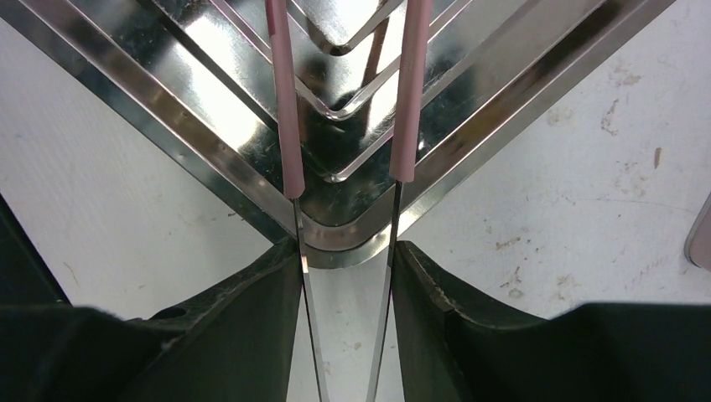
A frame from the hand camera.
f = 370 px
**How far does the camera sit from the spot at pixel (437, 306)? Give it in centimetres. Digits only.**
7.7

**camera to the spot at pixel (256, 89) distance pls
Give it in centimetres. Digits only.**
17.3

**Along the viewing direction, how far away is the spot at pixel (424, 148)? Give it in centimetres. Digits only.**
19.1

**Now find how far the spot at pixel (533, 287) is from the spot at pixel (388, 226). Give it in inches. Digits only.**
4.3

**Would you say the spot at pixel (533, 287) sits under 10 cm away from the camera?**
nope

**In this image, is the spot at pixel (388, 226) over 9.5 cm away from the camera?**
yep

